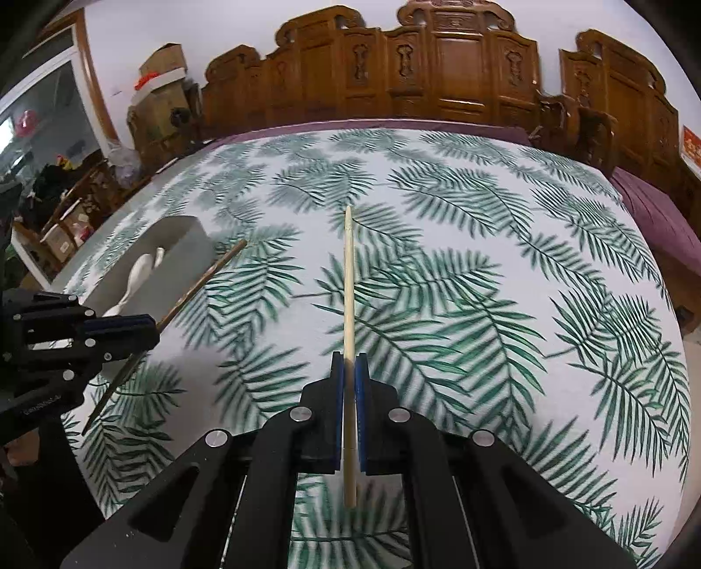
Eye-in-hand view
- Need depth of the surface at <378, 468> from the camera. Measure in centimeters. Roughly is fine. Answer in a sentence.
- From where the picture was taken, the surface at <378, 468> is about 7 cm away.
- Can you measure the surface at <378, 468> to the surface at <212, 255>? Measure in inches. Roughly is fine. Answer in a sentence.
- Taking depth into account, the surface at <378, 468> and the surface at <212, 255> are 12 in apart.
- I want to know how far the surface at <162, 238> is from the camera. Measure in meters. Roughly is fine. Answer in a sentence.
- Relative to the camera, the surface at <162, 238> sits at a depth of 0.31 m.
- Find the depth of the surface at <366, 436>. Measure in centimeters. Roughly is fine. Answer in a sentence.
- The surface at <366, 436> sits 7 cm from the camera.
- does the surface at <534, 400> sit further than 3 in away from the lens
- Yes.
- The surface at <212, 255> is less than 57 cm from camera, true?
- Yes.
